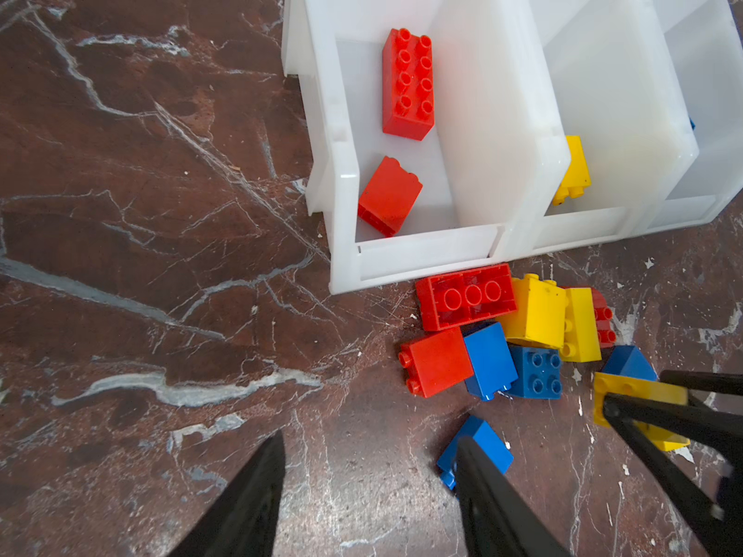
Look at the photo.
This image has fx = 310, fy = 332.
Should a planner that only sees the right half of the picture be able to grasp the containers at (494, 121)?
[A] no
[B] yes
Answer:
[B]
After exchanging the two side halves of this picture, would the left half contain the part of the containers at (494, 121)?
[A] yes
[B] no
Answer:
[A]
